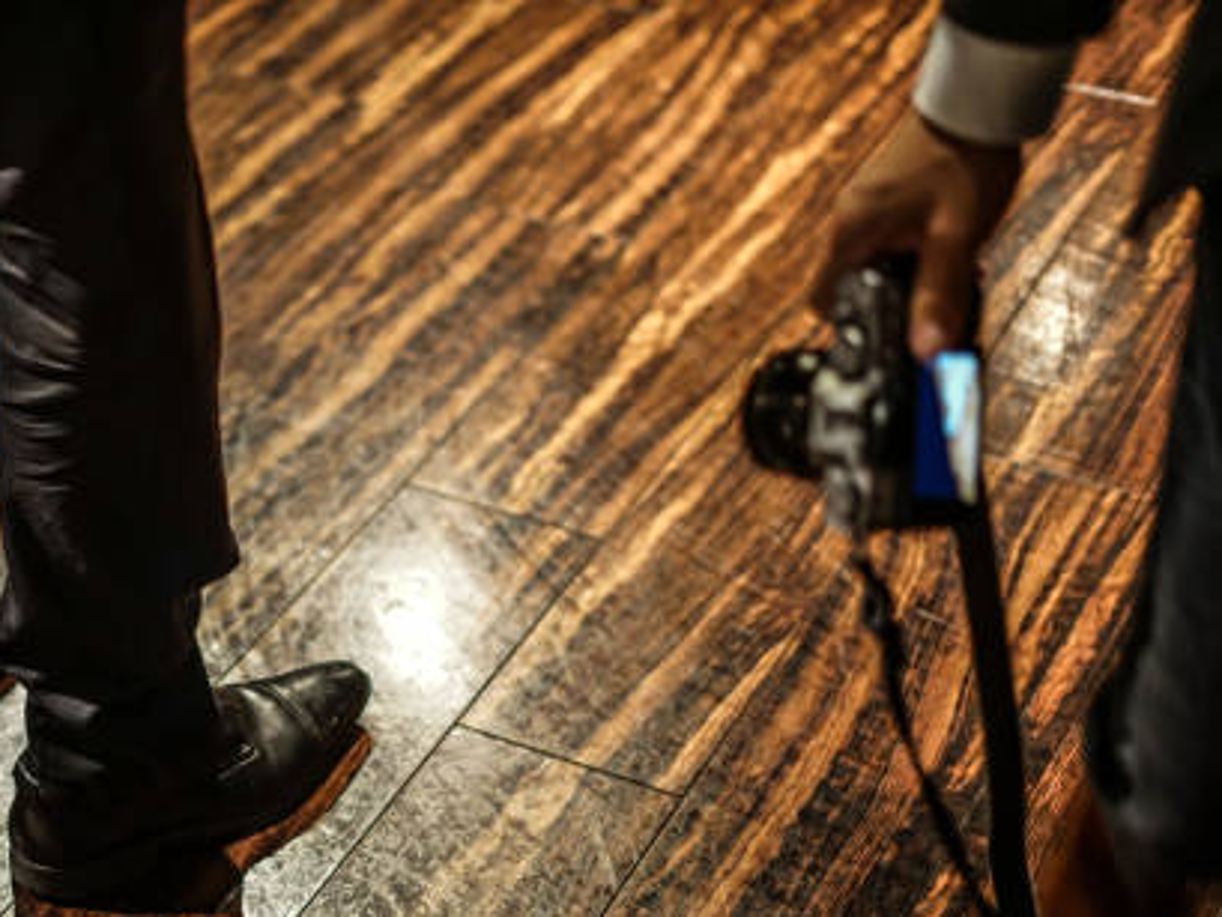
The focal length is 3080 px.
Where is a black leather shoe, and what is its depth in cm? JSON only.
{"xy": [201, 807], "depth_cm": 213.8}
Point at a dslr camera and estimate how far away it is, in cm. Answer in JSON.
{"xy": [870, 413], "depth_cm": 155.8}
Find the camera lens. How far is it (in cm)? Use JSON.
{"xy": [781, 413], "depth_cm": 166.4}
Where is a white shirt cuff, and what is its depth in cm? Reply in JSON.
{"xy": [990, 85], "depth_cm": 161.5}
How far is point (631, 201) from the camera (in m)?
2.916
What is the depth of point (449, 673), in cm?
231.9
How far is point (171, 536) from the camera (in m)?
1.974
